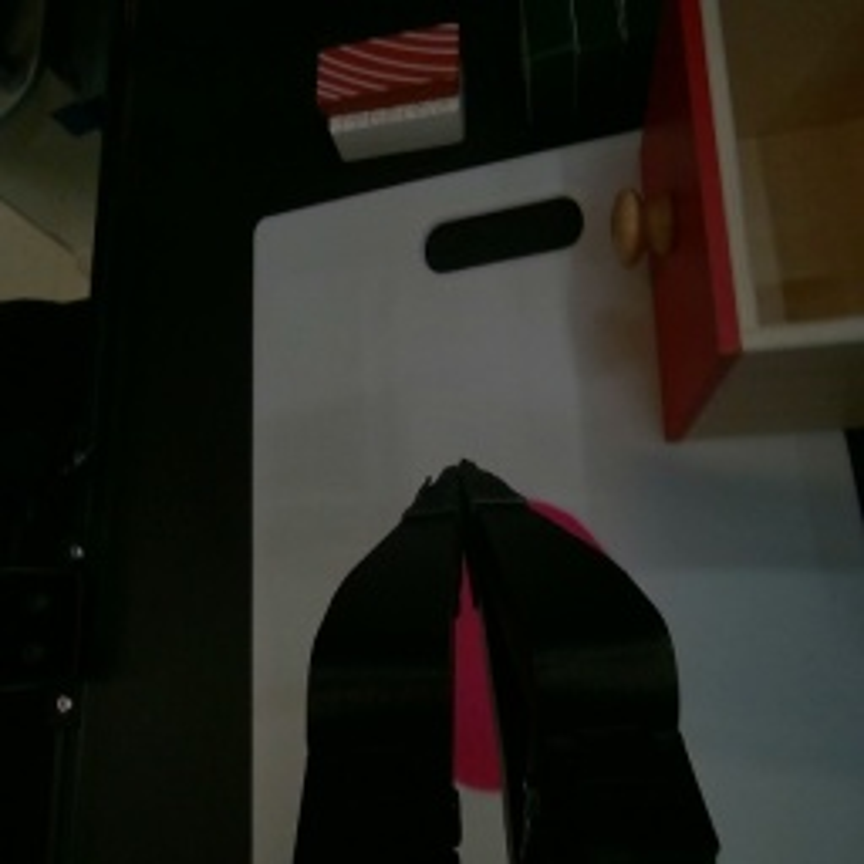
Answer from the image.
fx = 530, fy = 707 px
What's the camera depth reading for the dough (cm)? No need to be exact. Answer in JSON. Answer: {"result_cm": 22}
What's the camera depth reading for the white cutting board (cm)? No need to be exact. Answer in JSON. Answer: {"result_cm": 26}
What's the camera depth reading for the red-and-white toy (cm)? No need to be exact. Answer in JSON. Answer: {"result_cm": 25}
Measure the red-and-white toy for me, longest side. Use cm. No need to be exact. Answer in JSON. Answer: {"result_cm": 7}
